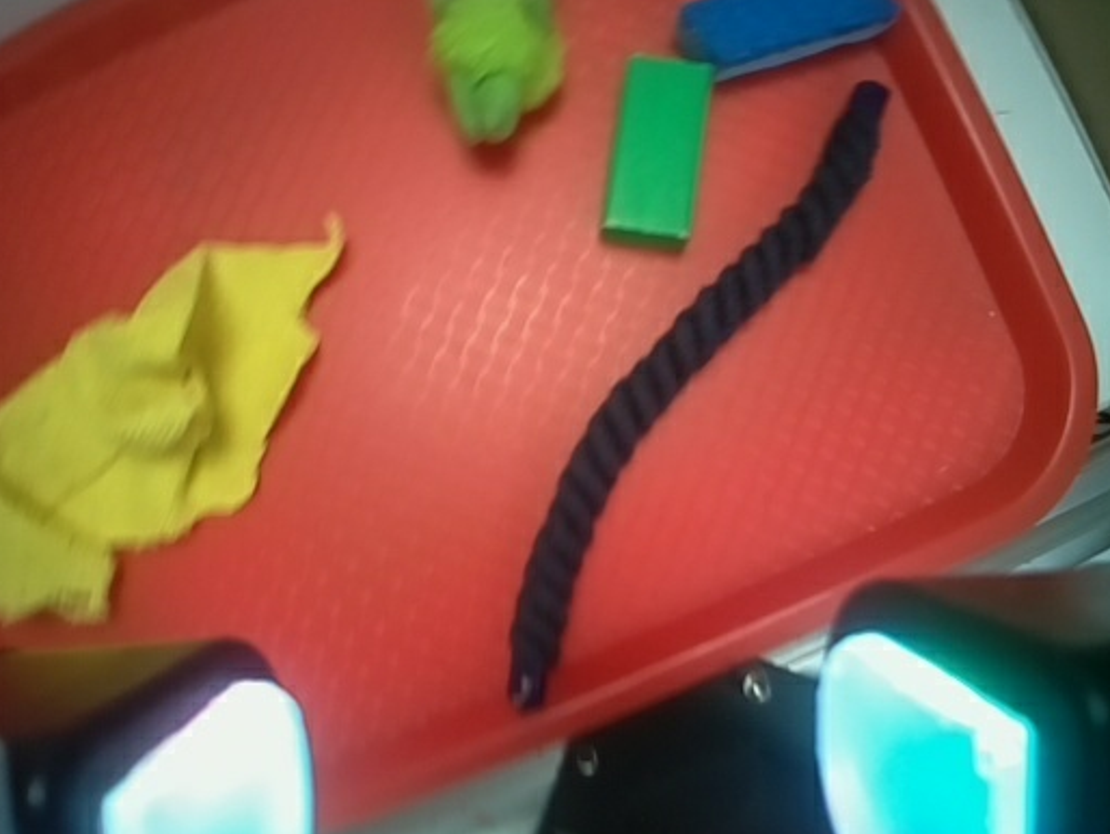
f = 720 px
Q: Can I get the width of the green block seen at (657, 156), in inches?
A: About 1.1 in.
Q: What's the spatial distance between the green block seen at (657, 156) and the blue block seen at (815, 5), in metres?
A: About 0.075 m.
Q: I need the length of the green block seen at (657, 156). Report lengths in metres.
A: About 0.063 m.
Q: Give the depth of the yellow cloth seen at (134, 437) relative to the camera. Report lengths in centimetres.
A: About 21.1 cm.
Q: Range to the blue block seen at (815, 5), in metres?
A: About 0.231 m.
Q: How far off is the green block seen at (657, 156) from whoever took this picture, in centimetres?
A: About 23.2 cm.
